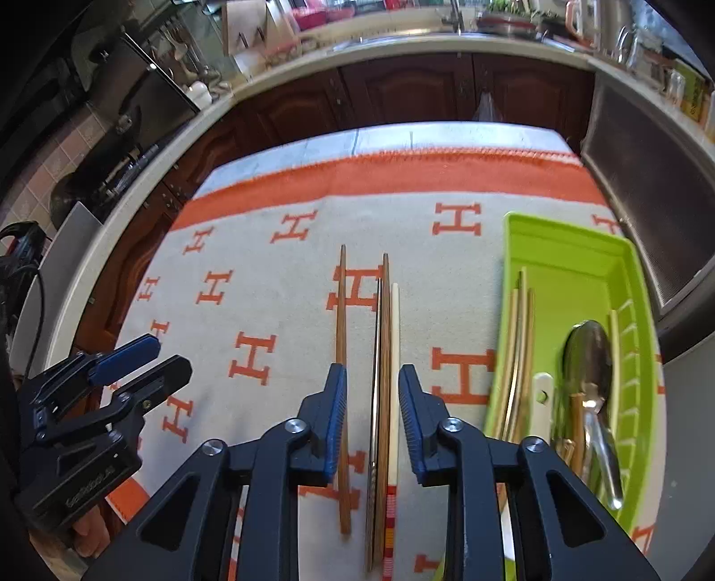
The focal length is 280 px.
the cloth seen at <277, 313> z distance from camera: 23.6 cm.
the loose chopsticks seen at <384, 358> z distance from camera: 19.1 cm.
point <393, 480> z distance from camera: 14.9 cm.
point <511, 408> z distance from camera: 15.0 cm.
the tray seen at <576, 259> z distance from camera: 17.5 cm.
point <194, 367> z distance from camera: 23.2 cm.
